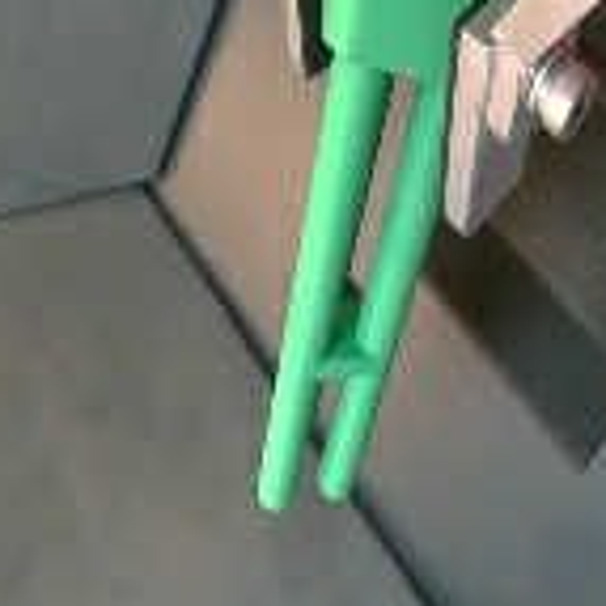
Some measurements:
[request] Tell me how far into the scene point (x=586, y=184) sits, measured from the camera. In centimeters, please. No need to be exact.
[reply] Close to 28 centimeters.
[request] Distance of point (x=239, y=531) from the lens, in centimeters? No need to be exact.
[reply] It's about 39 centimeters away.
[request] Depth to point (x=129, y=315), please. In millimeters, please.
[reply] About 442 millimeters.
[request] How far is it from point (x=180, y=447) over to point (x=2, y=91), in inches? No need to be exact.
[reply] Just about 8 inches.
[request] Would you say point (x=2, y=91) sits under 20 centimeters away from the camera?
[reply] No
